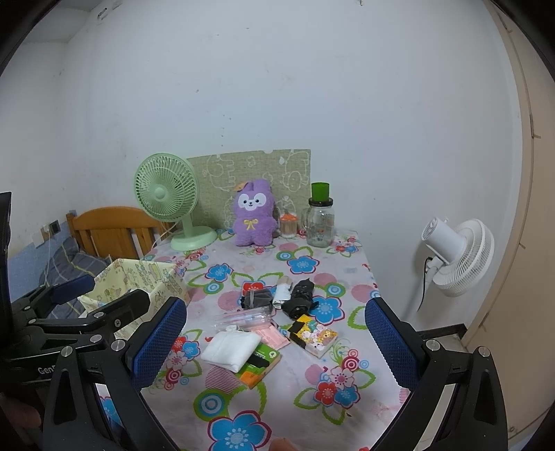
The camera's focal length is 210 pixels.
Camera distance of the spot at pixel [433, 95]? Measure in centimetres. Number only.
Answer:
47.2
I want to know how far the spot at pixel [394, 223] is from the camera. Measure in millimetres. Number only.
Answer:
703
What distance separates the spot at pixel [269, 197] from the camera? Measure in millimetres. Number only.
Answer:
670
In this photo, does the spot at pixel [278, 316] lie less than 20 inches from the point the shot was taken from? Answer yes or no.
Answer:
Yes.
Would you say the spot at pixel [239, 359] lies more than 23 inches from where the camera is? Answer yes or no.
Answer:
No.
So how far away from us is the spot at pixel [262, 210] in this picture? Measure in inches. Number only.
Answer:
25.6
